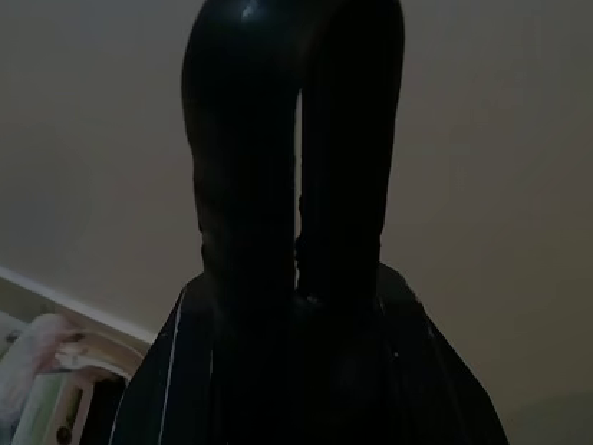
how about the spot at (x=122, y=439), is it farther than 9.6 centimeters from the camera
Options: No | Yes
No
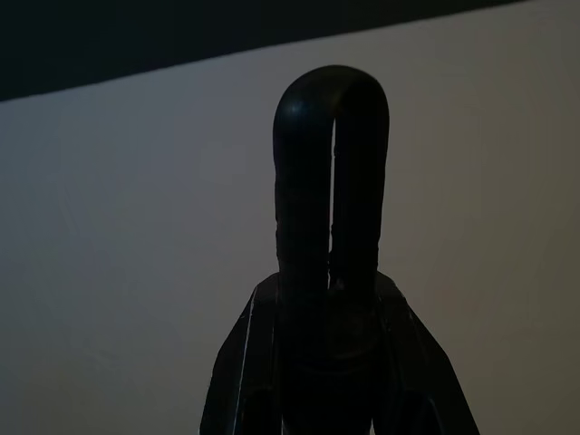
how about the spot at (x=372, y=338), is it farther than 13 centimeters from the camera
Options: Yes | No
No
